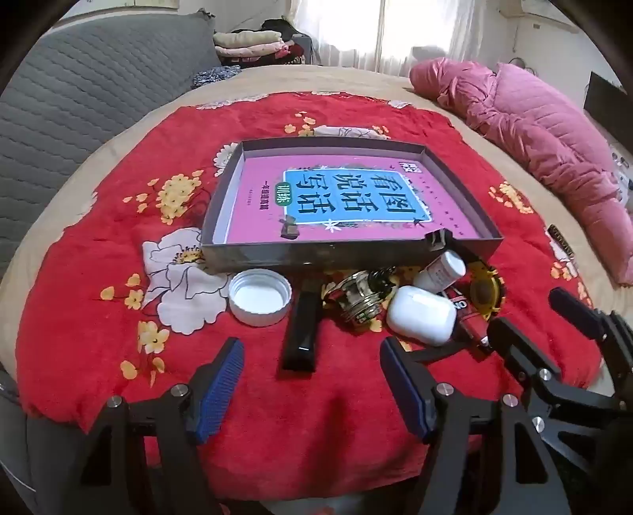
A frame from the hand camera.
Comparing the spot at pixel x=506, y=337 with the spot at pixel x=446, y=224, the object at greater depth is the spot at pixel x=446, y=224.
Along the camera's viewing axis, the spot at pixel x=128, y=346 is 165mm out.
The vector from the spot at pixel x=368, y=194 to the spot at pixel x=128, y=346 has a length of 305mm.
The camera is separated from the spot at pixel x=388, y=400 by 149mm.
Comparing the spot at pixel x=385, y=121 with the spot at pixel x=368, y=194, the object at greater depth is the spot at pixel x=385, y=121.
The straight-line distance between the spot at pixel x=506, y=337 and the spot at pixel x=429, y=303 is 83mm.
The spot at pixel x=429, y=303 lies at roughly 185mm from the camera.
